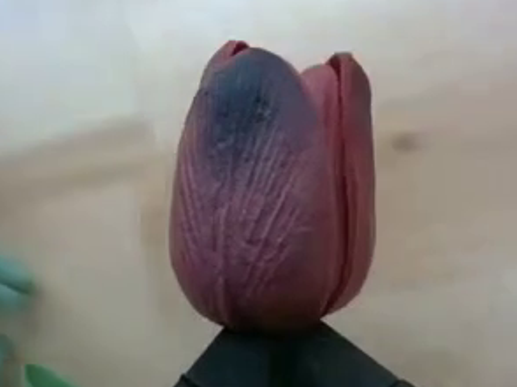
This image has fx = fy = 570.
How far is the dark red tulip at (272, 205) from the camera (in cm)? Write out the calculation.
Physical size ≈ 4.5 cm
Edges: (272, 53), (272, 329)
Apparent size = 329 - 53 = 276 px
Distance from the camera = focal length · physical size / apparent size = 570 · 4.5 / 276 = 9.3 cm
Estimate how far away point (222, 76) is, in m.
0.10
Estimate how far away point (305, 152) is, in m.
0.09
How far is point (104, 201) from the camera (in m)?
0.15
